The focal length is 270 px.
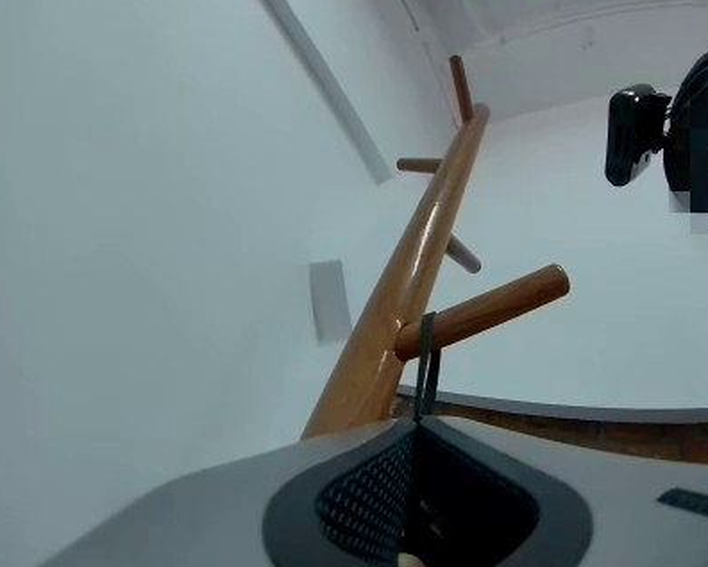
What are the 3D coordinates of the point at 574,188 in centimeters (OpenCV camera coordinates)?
(67.5, -31.0, 64.5)

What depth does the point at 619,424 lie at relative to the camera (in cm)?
32.5

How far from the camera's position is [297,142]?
77.9 centimetres

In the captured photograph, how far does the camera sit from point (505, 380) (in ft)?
1.428

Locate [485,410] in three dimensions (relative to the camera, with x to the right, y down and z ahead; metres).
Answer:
(0.299, 0.301, 0.543)

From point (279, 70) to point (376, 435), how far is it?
99.1 centimetres

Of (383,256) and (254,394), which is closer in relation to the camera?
(254,394)

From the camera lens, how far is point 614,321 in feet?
1.175

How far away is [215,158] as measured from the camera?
0.613 metres

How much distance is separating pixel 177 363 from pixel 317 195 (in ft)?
1.929

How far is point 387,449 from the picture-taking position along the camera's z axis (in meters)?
0.082

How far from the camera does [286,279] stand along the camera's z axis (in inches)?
29.17

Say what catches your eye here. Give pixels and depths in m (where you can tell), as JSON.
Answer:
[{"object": "strap", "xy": [424, 358]}, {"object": "peg", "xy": [487, 312], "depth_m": 0.122}]

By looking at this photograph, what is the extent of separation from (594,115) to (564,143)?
13.90 inches

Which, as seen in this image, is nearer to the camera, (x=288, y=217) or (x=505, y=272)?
(x=505, y=272)

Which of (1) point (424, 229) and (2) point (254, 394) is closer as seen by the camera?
(1) point (424, 229)

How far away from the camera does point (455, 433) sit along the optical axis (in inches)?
3.31

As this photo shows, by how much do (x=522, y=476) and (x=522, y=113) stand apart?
1.897 m
